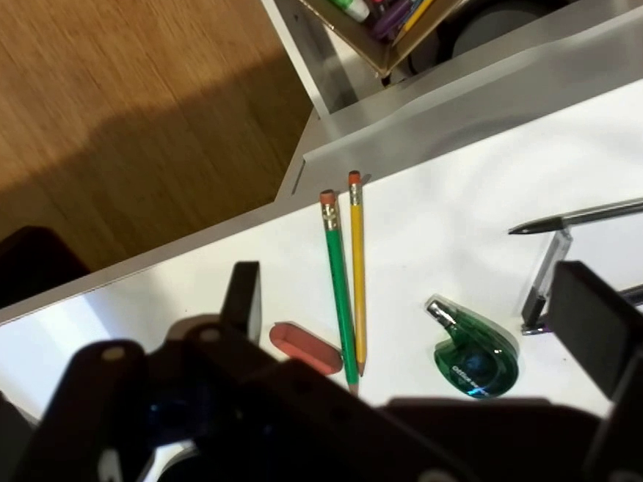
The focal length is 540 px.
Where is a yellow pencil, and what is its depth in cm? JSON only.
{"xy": [357, 270], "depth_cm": 35.6}
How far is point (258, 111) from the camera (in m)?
1.094
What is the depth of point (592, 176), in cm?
31.4
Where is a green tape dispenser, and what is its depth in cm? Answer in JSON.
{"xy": [478, 353], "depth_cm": 36.6}
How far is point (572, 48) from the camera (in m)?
0.424
